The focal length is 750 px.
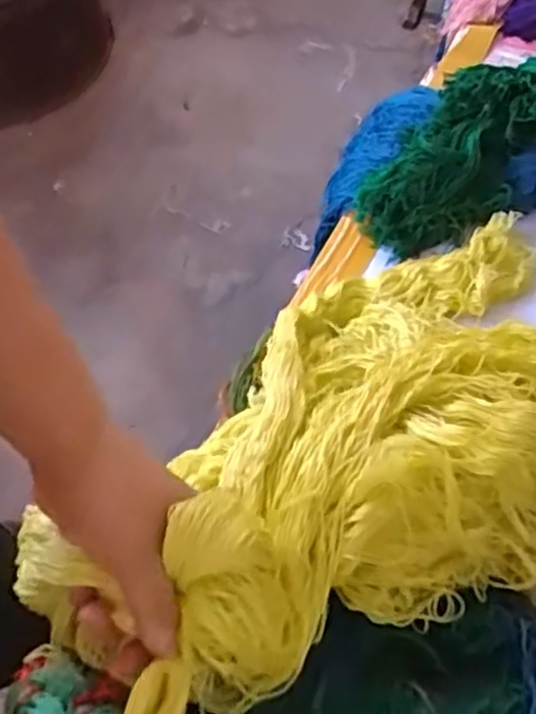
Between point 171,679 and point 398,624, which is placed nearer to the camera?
point 171,679

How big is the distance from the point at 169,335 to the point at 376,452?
998mm

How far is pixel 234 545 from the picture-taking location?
1.322ft

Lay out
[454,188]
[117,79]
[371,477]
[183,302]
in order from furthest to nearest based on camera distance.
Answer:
1. [117,79]
2. [183,302]
3. [454,188]
4. [371,477]

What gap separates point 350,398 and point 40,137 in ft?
4.921

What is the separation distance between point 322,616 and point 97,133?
1.543m

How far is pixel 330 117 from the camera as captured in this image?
1.871 metres

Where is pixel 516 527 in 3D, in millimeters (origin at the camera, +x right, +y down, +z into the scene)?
(154, 105, 476)

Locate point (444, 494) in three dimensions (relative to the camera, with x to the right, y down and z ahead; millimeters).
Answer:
(103, 79, 446)

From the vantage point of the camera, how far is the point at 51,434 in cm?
40.7

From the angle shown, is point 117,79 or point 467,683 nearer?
point 467,683

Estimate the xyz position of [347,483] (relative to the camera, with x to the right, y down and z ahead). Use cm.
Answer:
(4.7, 7.3, 44.9)

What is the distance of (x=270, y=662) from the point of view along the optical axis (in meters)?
0.419

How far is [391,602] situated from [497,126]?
427mm

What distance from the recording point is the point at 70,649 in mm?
448

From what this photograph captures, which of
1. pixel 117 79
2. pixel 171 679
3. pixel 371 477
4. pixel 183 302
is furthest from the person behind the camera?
pixel 117 79

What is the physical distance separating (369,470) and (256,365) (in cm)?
18.4

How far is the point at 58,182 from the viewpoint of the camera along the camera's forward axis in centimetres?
170.6

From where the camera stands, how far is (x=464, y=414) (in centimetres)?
47.6

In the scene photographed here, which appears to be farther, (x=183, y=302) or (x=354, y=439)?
(x=183, y=302)

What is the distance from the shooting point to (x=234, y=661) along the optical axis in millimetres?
404

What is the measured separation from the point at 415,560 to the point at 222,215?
1.226m

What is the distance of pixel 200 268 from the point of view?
1.549 metres
